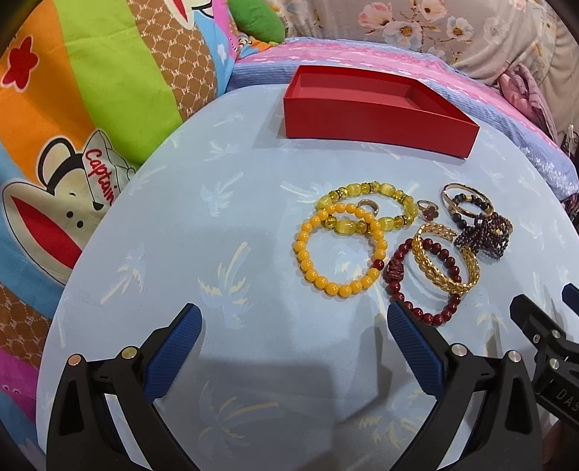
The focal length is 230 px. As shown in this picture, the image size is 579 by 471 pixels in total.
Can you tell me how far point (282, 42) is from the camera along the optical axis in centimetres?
74.8

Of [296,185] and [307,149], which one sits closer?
[296,185]

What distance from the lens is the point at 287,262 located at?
0.145 metres

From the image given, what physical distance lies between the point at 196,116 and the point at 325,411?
1.304 feet

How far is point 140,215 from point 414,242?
22.4 cm

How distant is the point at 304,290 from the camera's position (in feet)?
0.435

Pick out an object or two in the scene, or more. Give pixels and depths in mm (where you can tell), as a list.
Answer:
- pale yellow glass-bead bracelet (367, 189)
- pale blue palm-print cloth (180, 225): 168 mm

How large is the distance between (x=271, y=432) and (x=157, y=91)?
0.392m

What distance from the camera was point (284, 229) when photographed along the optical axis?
0.162 m

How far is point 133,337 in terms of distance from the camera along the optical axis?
0.111m

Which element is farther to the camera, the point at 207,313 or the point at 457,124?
the point at 457,124

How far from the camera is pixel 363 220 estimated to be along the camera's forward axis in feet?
0.511

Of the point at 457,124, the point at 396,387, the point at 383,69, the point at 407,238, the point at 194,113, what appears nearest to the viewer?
the point at 396,387

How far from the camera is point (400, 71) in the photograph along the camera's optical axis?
44.2 centimetres

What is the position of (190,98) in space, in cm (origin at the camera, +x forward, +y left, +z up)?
(31.2, 16.7, 23.0)

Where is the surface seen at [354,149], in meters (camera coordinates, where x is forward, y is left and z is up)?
(0.225, -0.068, 0.091)

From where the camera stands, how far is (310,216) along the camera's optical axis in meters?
0.169

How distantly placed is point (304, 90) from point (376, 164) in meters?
0.265
